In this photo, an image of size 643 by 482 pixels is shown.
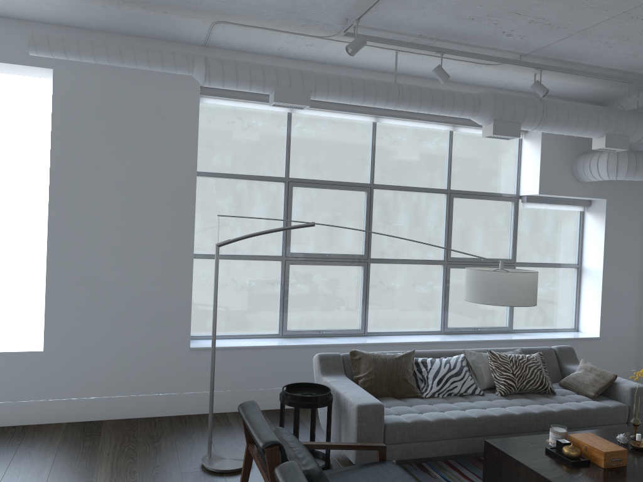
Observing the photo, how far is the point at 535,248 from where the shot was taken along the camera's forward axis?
2706cm

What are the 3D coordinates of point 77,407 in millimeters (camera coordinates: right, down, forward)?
(-2012, 1370, 4594)

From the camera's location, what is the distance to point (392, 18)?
405 centimetres

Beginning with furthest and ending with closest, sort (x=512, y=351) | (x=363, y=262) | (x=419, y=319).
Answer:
(x=419, y=319) > (x=363, y=262) > (x=512, y=351)

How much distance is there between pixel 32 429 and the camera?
4387 millimetres

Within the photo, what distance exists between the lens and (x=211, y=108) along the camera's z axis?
1876 centimetres

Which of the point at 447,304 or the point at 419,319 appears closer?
the point at 447,304

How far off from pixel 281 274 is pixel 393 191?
18749mm

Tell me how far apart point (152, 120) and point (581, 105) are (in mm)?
3943

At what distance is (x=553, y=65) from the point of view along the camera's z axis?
4.97 metres

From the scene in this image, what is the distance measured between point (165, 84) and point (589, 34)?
11.2 feet

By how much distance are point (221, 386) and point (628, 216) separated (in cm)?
492

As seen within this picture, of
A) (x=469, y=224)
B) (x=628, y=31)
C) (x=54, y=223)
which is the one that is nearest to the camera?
(x=628, y=31)

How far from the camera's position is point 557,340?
241 inches

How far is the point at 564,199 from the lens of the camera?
21.0 feet

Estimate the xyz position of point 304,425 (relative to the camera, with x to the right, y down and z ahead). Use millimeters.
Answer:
(-141, 1571, 4732)

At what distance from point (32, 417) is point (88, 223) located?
1.62 meters

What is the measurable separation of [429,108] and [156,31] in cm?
236

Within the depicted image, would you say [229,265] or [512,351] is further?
[229,265]

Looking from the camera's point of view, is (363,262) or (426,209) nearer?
(363,262)

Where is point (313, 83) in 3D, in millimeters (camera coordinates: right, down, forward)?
(-67, -1257, 4434)

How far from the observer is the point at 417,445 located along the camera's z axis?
378cm

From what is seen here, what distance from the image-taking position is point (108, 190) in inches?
182
